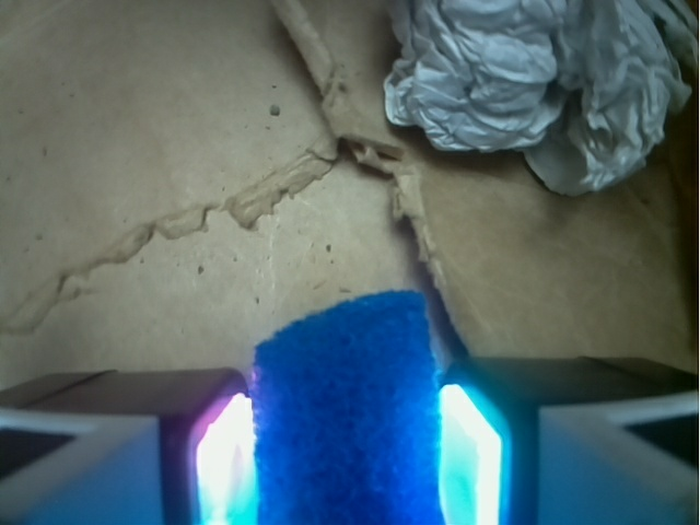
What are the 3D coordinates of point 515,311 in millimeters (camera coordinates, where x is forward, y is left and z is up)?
(70, -36, -9)

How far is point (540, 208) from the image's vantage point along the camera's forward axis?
0.07m

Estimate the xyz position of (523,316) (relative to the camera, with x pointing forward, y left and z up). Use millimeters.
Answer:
(70, -38, -10)

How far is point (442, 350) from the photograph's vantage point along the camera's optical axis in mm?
69

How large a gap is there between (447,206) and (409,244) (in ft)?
0.04

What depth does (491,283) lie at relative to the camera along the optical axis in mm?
71

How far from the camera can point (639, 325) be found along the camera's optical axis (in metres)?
0.07

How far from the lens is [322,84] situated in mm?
66

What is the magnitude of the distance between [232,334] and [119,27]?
0.229ft

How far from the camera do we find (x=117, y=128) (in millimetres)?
69

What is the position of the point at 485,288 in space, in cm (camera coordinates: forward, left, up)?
(7.0, -3.0, -0.4)

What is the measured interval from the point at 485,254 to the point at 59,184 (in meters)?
0.08

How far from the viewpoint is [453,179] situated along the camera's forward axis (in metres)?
0.07

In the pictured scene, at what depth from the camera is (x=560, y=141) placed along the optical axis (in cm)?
6.5

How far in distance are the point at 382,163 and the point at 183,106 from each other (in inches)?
1.64

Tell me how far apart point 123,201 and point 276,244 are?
3.0 centimetres

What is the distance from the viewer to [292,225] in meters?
0.07
